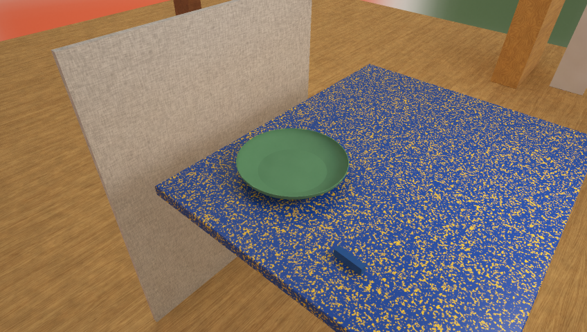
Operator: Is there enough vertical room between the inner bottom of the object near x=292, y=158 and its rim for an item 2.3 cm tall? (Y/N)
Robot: Y
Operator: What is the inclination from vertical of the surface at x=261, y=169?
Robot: 89°
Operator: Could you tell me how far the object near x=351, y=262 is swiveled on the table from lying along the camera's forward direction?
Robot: 46°
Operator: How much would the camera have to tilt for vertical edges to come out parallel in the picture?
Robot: 38°
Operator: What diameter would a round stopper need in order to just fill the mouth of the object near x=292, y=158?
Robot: 27.4 cm
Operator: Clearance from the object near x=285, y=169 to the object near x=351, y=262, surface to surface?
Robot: 13.7 cm
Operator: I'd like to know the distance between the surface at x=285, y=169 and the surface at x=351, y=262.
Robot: 32.7 cm
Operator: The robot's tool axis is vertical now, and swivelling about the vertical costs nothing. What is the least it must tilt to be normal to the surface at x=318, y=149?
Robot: 21°
